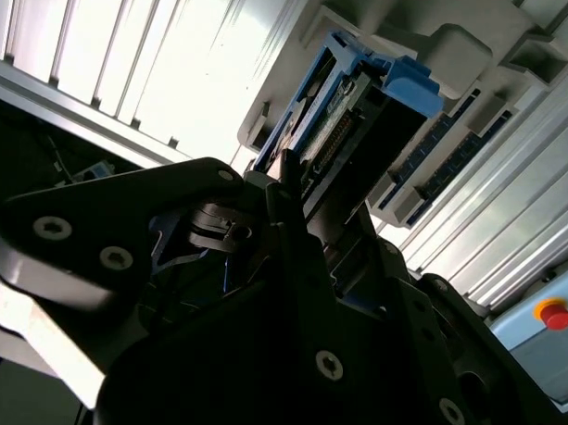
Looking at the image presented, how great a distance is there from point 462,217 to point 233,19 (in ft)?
1.013

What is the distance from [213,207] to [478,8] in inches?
12.23

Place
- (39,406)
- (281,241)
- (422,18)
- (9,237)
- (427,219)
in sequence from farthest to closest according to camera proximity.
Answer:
(39,406)
(427,219)
(422,18)
(281,241)
(9,237)

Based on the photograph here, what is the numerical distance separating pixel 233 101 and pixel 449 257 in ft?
0.998

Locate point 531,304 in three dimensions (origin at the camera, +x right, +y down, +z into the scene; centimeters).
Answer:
(29.0, 10.8, 42.6)

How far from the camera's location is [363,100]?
123 mm

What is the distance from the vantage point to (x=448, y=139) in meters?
0.354

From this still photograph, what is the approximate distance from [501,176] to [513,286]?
0.161 m

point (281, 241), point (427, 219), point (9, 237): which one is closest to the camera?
point (9, 237)

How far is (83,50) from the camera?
32.1cm

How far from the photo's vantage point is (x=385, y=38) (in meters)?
0.285

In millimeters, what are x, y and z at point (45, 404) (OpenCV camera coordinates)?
(-897, 723, 1358)

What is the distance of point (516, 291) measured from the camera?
0.456 metres

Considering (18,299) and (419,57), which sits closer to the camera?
(18,299)

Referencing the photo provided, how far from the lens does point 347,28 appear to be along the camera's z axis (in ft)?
0.978

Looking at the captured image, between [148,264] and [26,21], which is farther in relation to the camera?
[26,21]

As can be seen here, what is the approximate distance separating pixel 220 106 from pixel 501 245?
1.153ft

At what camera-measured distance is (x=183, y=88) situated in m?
0.339

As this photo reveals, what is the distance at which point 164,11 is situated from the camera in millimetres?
306

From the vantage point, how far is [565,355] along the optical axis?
47.3cm

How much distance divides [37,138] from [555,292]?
1.410 metres

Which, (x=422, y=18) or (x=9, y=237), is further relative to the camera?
(x=422, y=18)

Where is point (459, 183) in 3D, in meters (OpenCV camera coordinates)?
(0.184, -0.030, 0.385)
